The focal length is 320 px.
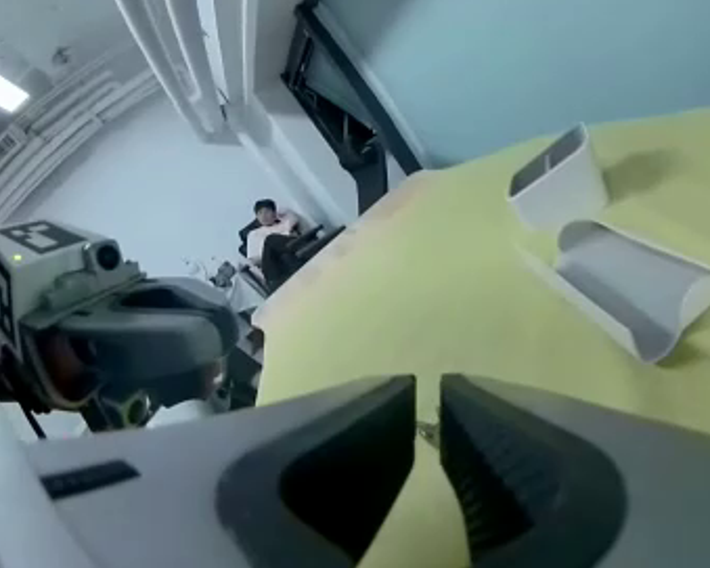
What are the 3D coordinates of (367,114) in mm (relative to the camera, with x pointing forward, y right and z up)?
(1543, 41, 905)

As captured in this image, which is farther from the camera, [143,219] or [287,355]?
[143,219]

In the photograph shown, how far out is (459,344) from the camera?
1.042 ft

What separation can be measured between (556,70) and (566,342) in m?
0.92

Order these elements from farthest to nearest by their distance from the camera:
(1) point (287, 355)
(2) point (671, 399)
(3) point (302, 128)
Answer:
(3) point (302, 128) → (1) point (287, 355) → (2) point (671, 399)

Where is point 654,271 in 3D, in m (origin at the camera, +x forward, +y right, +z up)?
(0.186, 0.238, -0.002)

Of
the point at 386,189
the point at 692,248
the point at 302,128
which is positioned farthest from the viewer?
the point at 302,128

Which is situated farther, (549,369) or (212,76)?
(212,76)

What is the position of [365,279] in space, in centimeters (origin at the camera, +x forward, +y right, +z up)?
(62.7, 2.0, 0.8)

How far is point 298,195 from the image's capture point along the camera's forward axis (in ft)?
9.37

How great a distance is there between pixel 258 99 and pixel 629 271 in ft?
8.47

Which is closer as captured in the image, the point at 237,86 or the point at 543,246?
the point at 543,246

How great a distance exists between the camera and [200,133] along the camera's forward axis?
8.637 feet

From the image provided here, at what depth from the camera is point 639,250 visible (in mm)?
208

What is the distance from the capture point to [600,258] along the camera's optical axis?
0.25 metres

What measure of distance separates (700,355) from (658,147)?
320 mm

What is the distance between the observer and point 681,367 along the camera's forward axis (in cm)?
13.8

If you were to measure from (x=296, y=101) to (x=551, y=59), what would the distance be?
2022mm

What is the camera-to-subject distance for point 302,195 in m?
2.87

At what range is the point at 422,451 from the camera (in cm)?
25.8

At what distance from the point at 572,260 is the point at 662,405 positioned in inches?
6.88

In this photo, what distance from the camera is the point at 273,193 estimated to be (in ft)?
9.84

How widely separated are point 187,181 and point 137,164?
53.0 centimetres
